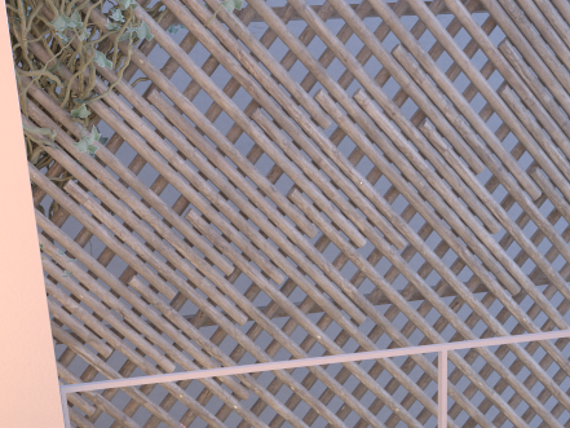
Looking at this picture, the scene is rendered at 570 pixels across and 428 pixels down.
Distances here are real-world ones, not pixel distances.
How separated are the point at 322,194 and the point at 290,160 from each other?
5.2 inches

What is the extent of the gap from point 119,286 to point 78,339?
7.6 inches

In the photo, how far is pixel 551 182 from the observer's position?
3.49 meters

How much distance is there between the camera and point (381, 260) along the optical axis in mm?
4658

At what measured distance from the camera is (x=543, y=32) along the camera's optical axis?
344 centimetres

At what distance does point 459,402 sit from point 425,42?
5.62ft

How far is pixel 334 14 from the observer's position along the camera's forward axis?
3326mm

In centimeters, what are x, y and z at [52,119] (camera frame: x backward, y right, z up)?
(-301, -60, 22)

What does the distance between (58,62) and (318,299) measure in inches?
36.7

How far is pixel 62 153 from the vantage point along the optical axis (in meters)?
2.96

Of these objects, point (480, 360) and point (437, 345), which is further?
point (480, 360)

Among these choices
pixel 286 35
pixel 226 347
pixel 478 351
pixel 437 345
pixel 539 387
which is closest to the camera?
pixel 437 345

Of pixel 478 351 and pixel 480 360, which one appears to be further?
pixel 480 360

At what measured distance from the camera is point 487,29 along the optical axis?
344 centimetres

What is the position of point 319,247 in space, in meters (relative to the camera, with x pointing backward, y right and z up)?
(-3.29, 0.10, -0.10)

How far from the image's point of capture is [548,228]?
3.49 metres

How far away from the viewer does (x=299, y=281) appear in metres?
3.21

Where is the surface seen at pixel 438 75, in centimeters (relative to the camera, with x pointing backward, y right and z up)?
(-333, 43, 35)

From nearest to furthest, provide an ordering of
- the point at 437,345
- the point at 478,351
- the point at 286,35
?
the point at 437,345 < the point at 286,35 < the point at 478,351

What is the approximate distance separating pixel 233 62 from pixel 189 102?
155 mm

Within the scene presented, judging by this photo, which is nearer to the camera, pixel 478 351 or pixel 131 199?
pixel 131 199

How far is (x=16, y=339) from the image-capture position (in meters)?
1.37

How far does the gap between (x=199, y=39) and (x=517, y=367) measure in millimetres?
1412
